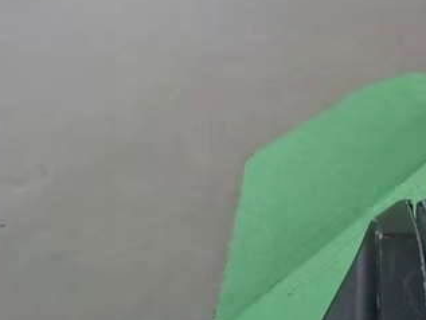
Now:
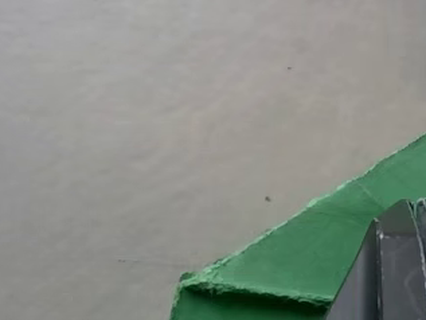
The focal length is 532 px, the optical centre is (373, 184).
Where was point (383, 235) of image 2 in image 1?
on the gripper
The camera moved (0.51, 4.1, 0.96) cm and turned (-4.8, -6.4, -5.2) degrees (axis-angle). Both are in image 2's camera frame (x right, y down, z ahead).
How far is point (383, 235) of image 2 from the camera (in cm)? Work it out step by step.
Match in image 1: it moves with the camera, so can't triangulate
Depth by eye ≈ 8.1 cm
